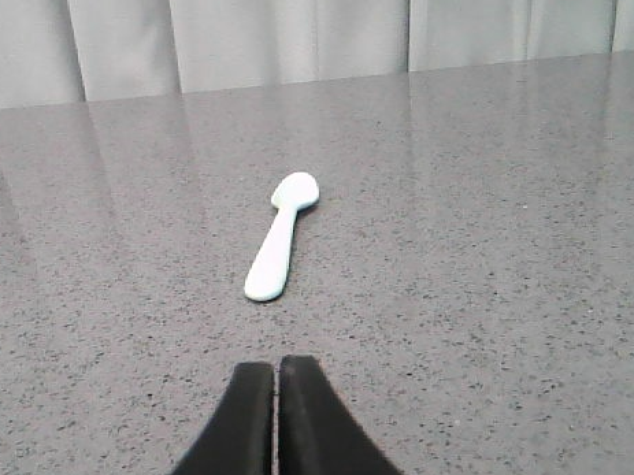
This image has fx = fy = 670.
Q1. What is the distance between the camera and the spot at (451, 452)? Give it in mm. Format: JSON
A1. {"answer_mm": 257}

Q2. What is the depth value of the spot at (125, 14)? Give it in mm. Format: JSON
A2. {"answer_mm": 785}

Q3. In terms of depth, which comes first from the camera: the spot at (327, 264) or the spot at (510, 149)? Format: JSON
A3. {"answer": "spot at (327, 264)"}

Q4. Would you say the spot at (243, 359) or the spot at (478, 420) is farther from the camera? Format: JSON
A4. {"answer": "spot at (243, 359)"}

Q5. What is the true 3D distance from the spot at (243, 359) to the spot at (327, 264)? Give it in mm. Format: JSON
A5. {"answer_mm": 97}

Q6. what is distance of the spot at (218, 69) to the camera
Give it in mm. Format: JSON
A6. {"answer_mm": 817}

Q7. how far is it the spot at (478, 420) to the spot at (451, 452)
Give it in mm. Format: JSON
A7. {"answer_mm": 21}

